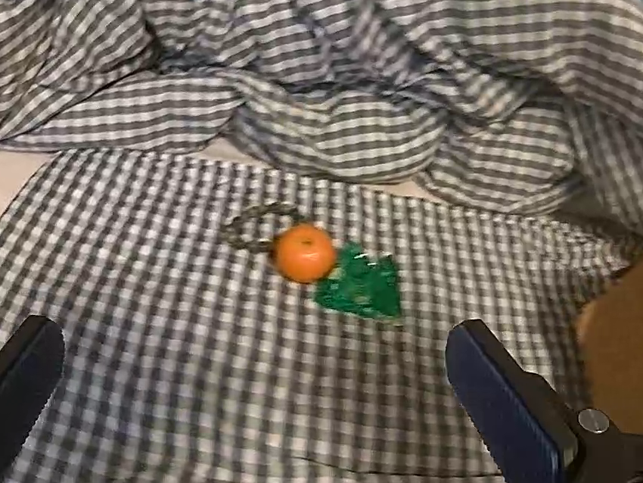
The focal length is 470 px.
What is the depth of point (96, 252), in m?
0.438
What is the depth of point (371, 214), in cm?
51.1
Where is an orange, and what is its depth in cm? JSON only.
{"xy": [304, 250], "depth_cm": 42.5}
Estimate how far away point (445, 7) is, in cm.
42.1
